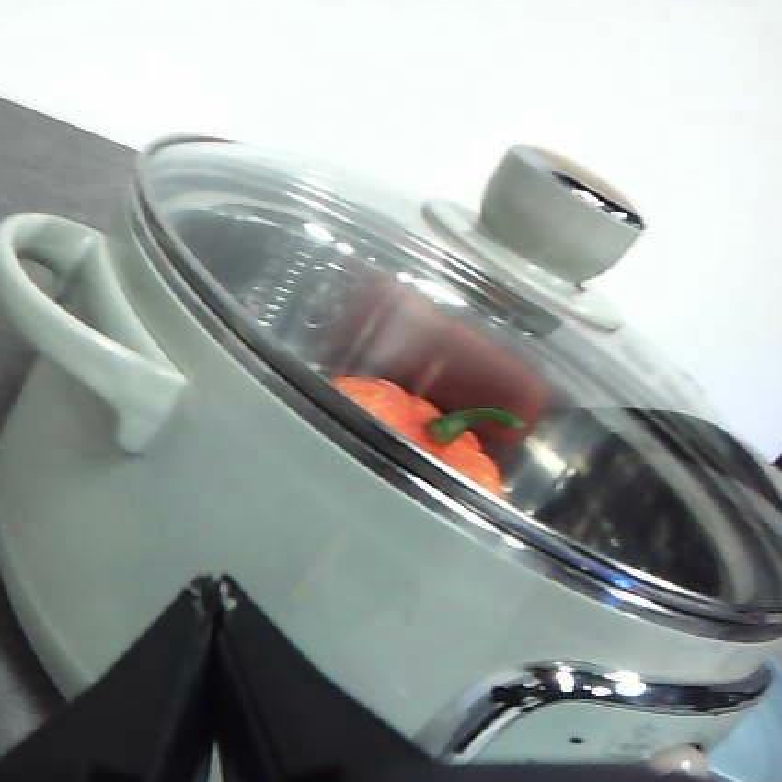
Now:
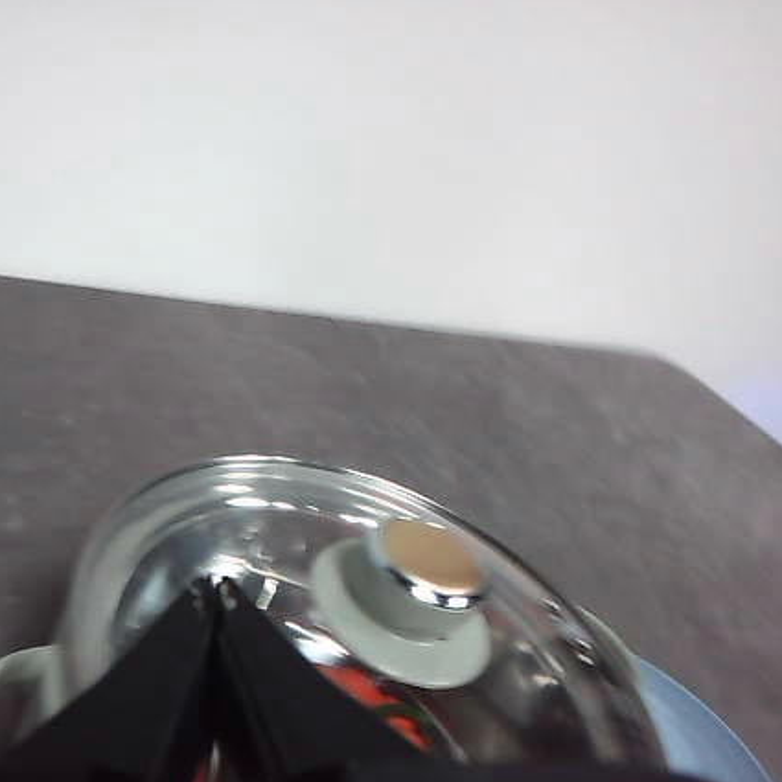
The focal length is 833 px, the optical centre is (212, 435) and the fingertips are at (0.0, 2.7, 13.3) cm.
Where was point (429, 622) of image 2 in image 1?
[592, 235]
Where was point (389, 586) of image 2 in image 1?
[548, 186]
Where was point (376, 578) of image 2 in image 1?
[531, 181]
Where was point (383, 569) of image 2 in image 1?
[543, 172]
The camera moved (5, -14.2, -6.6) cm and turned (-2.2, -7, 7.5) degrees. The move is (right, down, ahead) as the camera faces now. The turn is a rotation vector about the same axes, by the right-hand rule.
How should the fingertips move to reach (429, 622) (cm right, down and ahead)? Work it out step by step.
Same point in image 1: (592, 235)
Lens distortion: small
With the camera's turn undone = (592, 235) rotated by (2.2, 7, -7.5) degrees = (693, 128)
Parallax in y = 128 − 622 = -494 px
Pixels from centre = 128 − 435 = -307 px
Depth = (focal length × move down − pixels from centre × move ahead) / parallax = (833 × (-14.2) − (-307) × (-6.6)) / (-494) = (-11828.6 − 2026.2) / (-494) = -13854.8 / (-494) = 28.0 cm
Right of the camera = (x − centre x) × depth / focal length = (429 − 212) × 28.0 / 833 = 7.3 cm
Down from the camera = (y − centre y) × depth / focal length = (622 − 435) × 28.0 / 833 = 6.3 cm
From the fingertips = (right, down, depth) − fingertips = (7.3, 6.3, 28.0) − (0.0, 2.7, 13.3) = (7.3, 3.6, 14.7) cm
Between the fingers? no
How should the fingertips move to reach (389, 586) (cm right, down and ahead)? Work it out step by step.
Same point in image 1: (548, 186)
Lens distortion: small
With the camera's turn undone = (548, 186) rotated by (2.2, 7, -7.5) degrees = (637, 83)
Parallax in y = 83 − 586 = -503 px
Pixels from centre = 83 − 435 = -352 px
Depth = (focal length × move down − pixels from centre × move ahead) / parallax = (833 × (-14.2) − (-352) × (-6.6)) / (-503) = (-11828.6 − 2323.2) / (-503) = -14151.8 / (-503) = 28.1 cm
Right of the camera = (x − centre x) × depth / focal length = (389 − 212) × 28.1 / 833 = 6.0 cm
Down from the camera = (y − centre y) × depth / focal length = (586 − 435) × 28.1 / 833 = 5.1 cm
From the fingertips = (right, down, depth) − fingertips = (6.0, 5.1, 28.1) − (0.0, 2.7, 13.3) = (6.0, 2.4, 14.8) cm
Between the fingers? no
